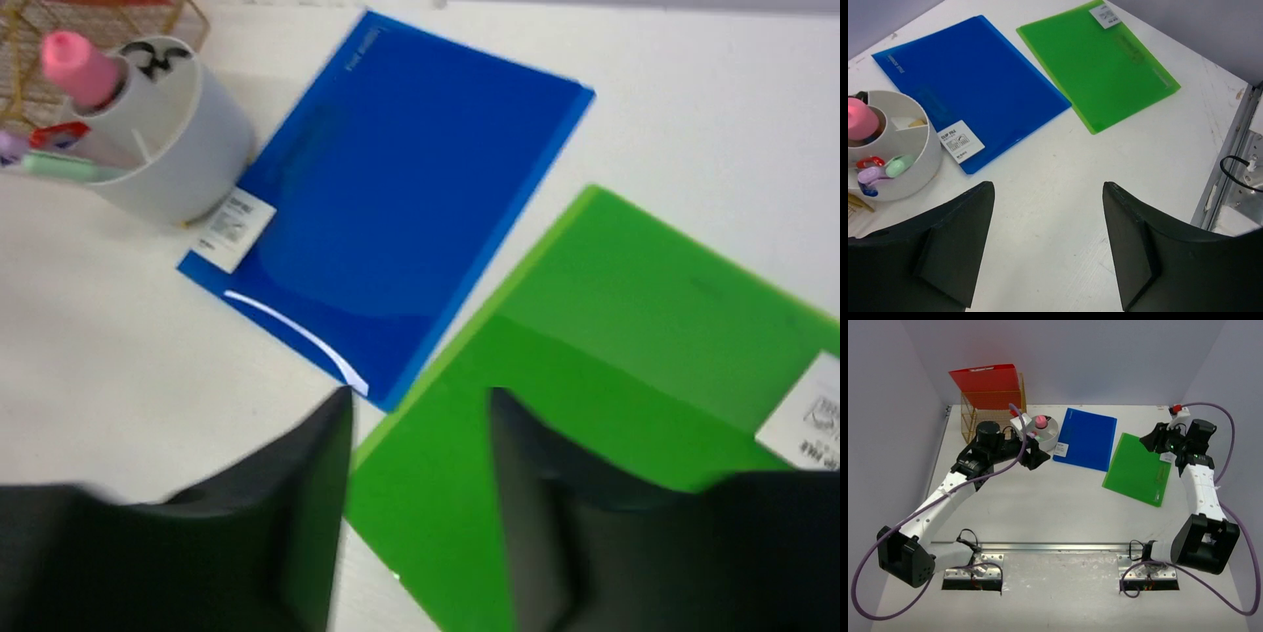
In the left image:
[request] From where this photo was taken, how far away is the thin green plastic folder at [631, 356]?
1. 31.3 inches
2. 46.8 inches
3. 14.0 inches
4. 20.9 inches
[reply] 3
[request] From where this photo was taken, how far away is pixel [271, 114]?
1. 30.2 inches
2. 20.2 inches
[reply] 2
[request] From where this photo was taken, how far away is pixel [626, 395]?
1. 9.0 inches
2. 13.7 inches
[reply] 2
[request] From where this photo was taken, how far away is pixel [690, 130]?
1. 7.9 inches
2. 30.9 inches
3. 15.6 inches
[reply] 3
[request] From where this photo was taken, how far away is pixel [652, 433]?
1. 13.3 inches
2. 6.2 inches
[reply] 1
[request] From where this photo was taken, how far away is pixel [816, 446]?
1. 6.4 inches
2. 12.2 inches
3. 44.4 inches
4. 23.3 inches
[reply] 2
